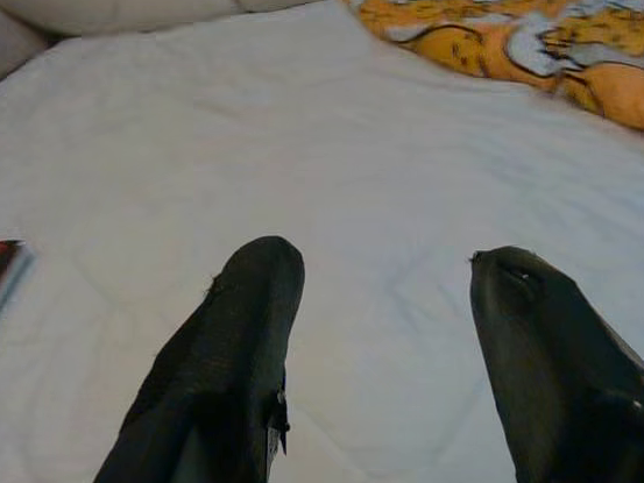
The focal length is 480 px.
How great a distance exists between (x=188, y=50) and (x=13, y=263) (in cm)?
59.1

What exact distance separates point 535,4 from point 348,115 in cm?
51.6

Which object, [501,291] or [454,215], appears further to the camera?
[454,215]

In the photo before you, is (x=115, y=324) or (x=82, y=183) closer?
(x=115, y=324)

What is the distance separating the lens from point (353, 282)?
0.35 metres

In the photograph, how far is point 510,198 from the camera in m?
0.40

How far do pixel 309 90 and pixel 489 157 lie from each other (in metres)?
0.30

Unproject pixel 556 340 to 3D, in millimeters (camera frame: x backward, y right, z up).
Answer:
(-67, 34, -14)

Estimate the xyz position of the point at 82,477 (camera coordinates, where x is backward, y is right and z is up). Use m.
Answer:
(-0.260, -0.127, -0.125)

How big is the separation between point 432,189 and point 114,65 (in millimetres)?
681

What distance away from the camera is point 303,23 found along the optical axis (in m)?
0.91

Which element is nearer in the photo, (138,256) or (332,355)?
(332,355)

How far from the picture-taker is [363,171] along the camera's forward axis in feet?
1.53

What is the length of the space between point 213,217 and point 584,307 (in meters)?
0.39

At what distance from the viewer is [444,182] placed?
43.3cm

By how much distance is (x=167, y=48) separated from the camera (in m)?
0.89

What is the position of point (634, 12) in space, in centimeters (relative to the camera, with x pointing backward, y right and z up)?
(-72.5, 50.5, 37.2)

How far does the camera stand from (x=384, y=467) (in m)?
0.25

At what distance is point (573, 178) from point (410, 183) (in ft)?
0.48

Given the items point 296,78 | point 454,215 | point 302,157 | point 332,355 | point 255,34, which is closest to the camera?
point 332,355

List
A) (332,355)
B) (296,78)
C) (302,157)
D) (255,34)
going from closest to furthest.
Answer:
(332,355)
(302,157)
(296,78)
(255,34)

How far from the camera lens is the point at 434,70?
2.150 ft

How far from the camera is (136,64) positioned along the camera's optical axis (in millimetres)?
839
